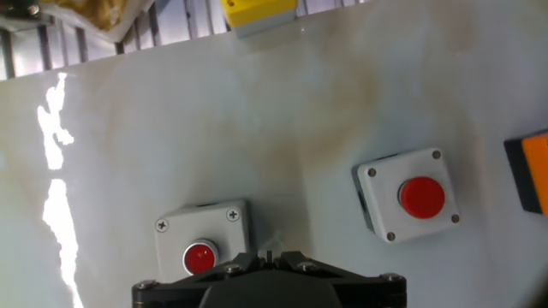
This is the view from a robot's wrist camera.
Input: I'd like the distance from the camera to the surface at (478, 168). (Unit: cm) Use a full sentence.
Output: The z-distance from the camera to the surface at (478, 168) is 40.7cm.
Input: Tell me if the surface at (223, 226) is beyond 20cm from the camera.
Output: yes
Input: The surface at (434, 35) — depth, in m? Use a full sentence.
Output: The distance between the lens and the surface at (434, 35) is 0.413m.
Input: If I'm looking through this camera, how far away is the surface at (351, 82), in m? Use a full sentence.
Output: The surface at (351, 82) is at a depth of 0.412m.
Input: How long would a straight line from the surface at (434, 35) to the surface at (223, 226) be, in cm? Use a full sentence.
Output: As the crow flies, the surface at (434, 35) to the surface at (223, 226) is 29.6cm.
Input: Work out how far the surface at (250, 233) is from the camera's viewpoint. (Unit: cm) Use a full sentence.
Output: The camera sees the surface at (250, 233) at a depth of 40.5cm.
